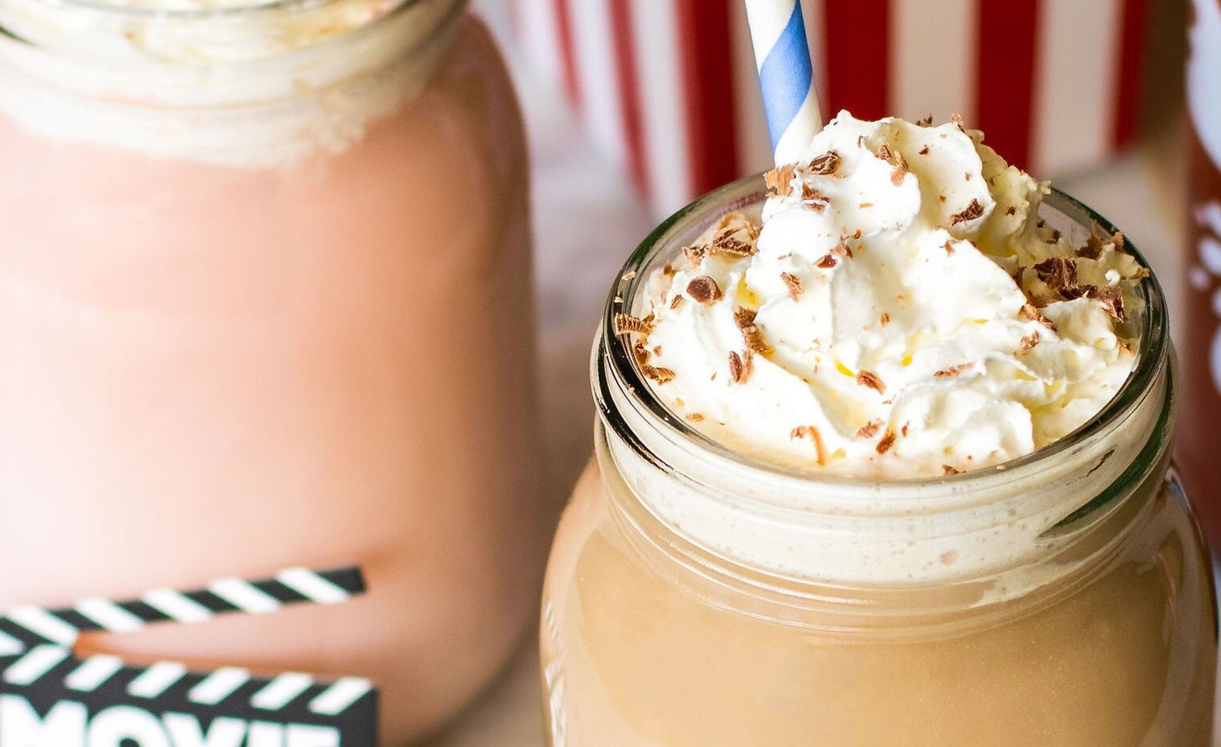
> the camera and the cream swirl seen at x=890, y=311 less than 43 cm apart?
Yes.
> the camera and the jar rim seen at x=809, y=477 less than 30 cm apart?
Yes.
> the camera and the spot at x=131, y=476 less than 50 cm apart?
Yes.
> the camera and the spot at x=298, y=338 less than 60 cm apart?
Yes.
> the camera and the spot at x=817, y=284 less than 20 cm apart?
No.
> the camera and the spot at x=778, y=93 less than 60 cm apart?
Yes.
